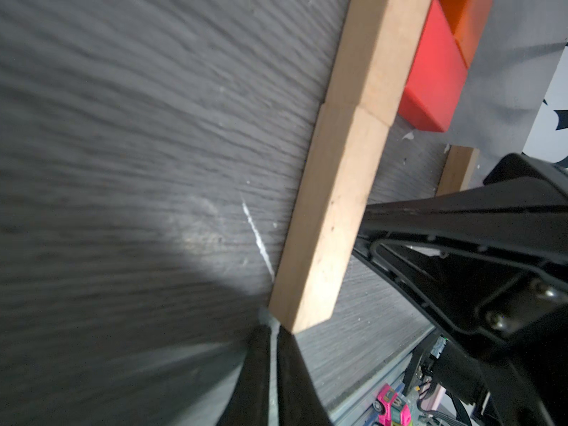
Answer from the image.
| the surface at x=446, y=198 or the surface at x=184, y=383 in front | the surface at x=184, y=383 |
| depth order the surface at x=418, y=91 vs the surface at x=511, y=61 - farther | the surface at x=511, y=61 |
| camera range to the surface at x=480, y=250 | 0.093 meters |
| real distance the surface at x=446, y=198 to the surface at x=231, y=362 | 0.104 meters |
